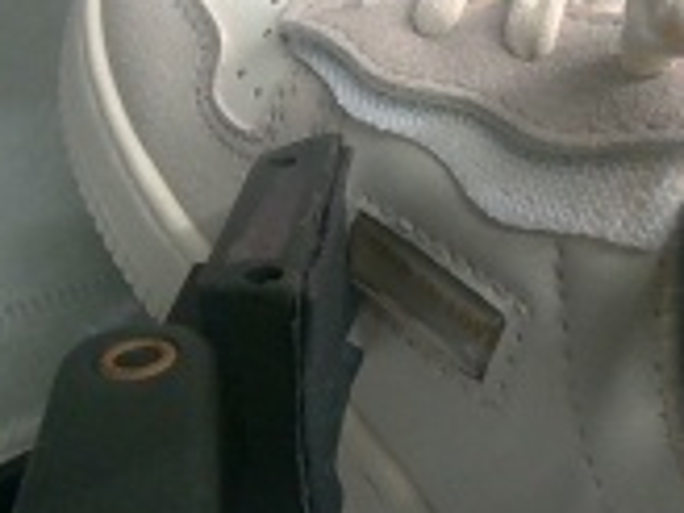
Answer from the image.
Operator: Can you tell how far point (260, 135) is from the camera? A rough figure will do. Don't use digits.
Robot: Four inches.
Operator: How far away does point (323, 164) sit from the point where this was shot? A rough figure will do. Don't use digits.
Robot: Four inches.
Operator: Where along the depth axis is point (331, 339), counting from the camera? A rough figure will do. Don't use digits.
Robot: Four inches.
